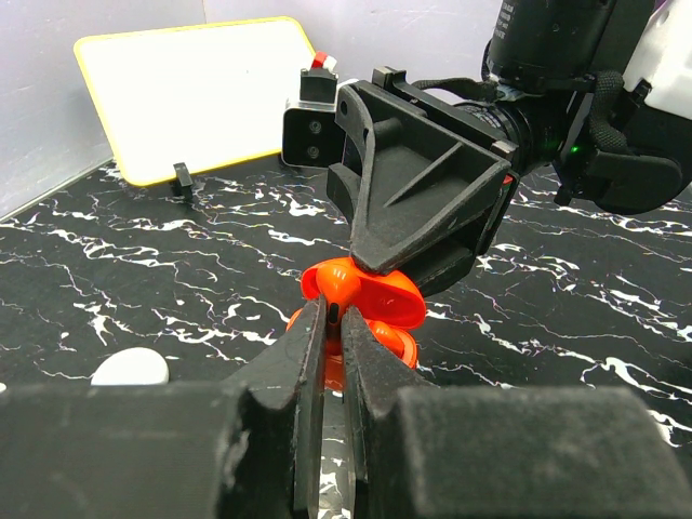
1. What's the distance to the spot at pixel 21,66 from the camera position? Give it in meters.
0.471 m
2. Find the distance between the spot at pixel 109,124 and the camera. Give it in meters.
0.472 m
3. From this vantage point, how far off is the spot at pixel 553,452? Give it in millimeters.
31 mm
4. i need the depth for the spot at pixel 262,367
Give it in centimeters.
9.0 cm
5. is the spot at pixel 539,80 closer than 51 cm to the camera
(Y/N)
Y
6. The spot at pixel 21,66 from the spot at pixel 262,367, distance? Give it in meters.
0.566 m
